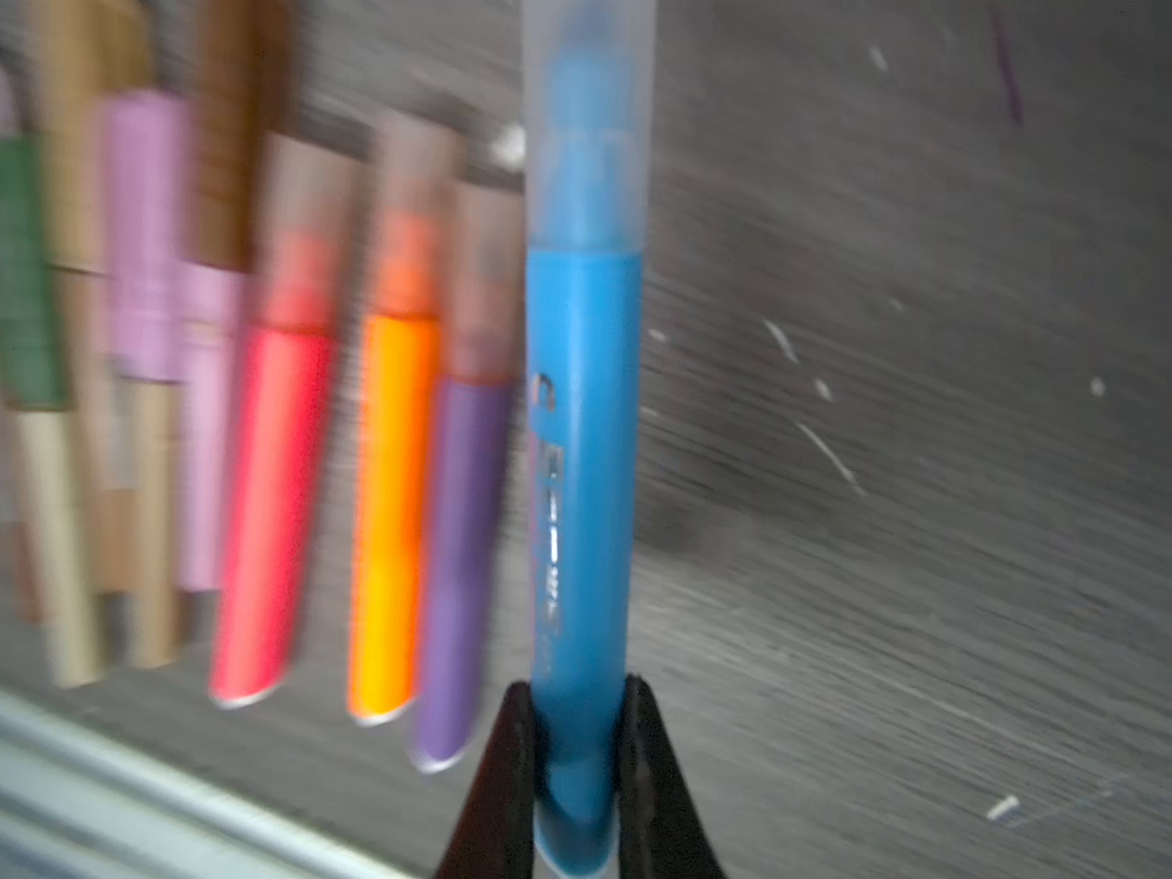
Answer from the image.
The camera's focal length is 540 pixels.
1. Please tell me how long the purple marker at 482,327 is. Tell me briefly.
close to 5 inches
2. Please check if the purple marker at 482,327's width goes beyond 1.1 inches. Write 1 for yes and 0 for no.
0
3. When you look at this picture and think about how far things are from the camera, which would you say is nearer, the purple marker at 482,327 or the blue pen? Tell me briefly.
The blue pen is the nearer one.
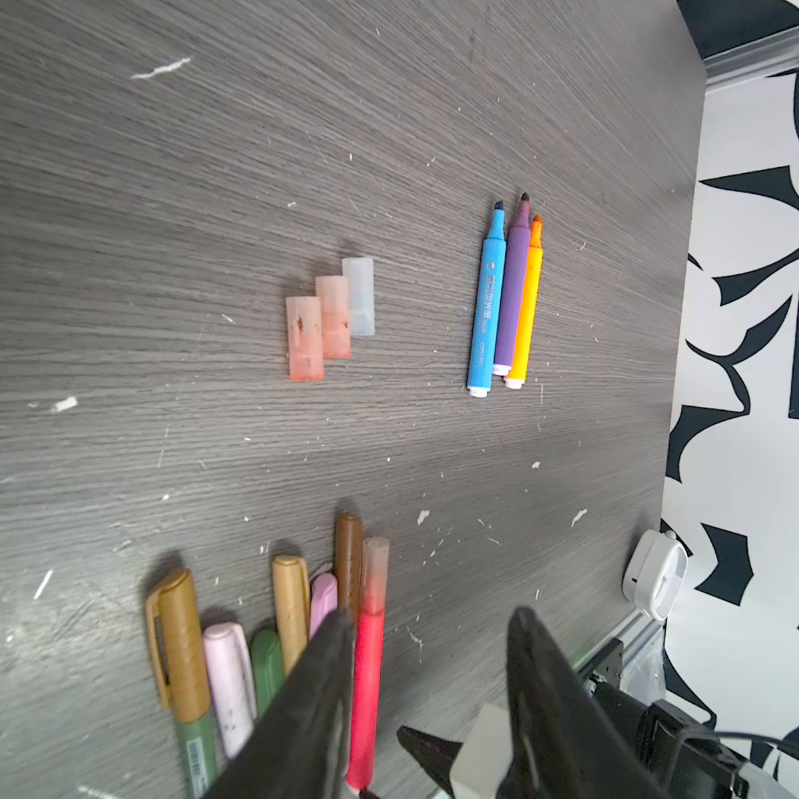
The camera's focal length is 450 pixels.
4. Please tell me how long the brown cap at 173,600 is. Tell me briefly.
close to 2 inches
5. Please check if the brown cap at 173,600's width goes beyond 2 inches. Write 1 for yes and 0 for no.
0
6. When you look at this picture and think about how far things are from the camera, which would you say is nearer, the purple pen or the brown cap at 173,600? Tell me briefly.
The brown cap is the nearer one.
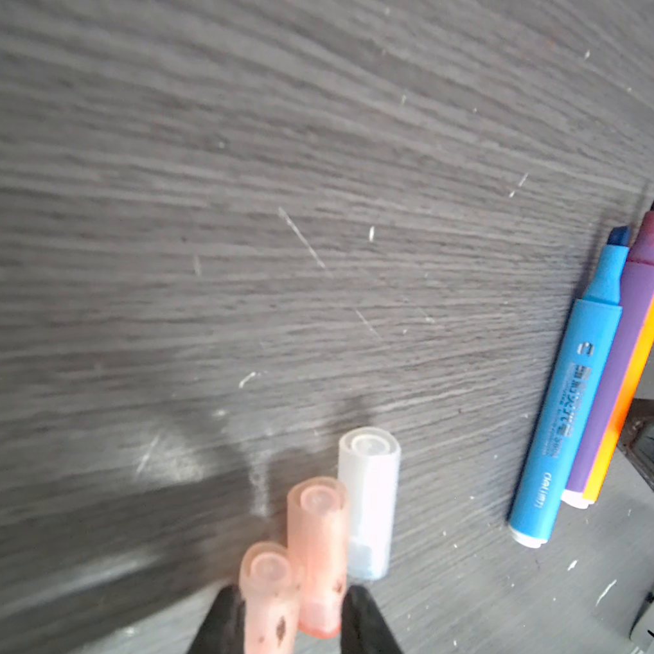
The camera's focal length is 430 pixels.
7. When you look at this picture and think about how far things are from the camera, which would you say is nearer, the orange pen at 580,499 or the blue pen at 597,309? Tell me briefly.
The blue pen is the nearer one.
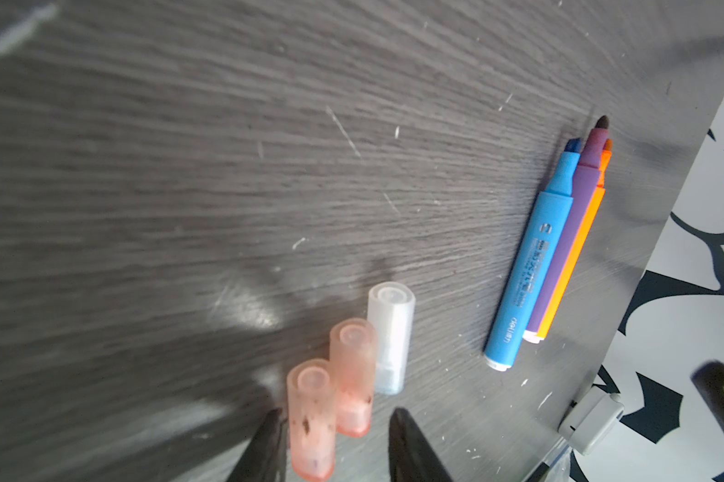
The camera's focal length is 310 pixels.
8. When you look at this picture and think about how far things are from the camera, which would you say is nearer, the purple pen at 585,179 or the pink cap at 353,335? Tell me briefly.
The pink cap is the nearer one.
